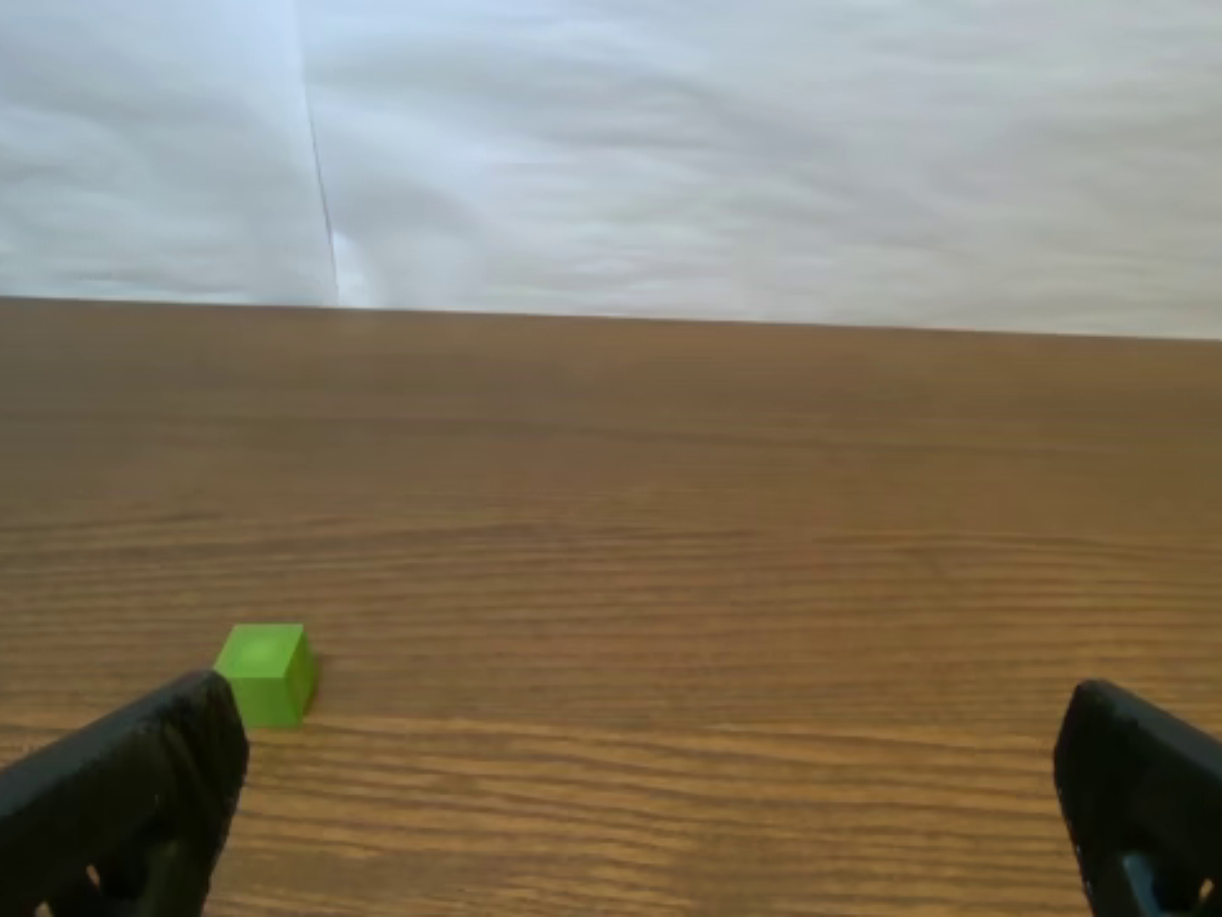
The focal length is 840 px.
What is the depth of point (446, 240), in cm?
60.4
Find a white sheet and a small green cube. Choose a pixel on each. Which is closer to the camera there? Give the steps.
White sheet: at (75, 156), depth ~ 57.5 cm
Small green cube: at (268, 663), depth ~ 29.9 cm
Comparison: 29.9 < 57.5
Closer: small green cube
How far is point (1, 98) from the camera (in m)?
0.555
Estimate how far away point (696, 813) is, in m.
0.279
